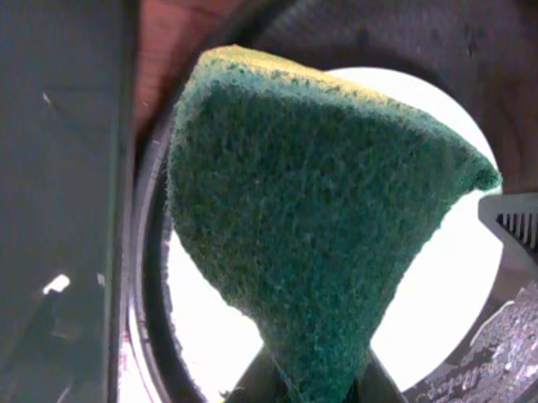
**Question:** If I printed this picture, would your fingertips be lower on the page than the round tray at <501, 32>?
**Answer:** Yes.

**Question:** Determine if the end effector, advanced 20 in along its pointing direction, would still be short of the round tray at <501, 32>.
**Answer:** no

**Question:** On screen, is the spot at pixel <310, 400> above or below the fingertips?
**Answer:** In the picture, the spot at pixel <310, 400> is below the fingertips.

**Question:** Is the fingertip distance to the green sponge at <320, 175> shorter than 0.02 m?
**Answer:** no

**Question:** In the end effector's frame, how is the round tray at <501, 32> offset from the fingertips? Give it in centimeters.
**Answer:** Move 10.7 cm to the right, 5.1 cm up and 18.7 cm forward.

